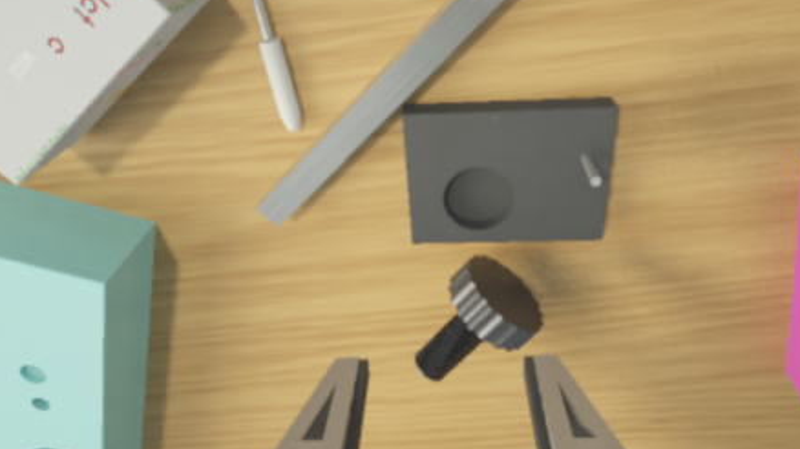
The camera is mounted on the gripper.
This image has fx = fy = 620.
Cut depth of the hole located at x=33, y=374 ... 4 millimeters
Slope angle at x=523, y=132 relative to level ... 0 deg
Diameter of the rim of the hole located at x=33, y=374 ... 13 millimeters
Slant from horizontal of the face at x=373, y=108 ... 0 deg
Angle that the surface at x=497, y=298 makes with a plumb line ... 0 deg
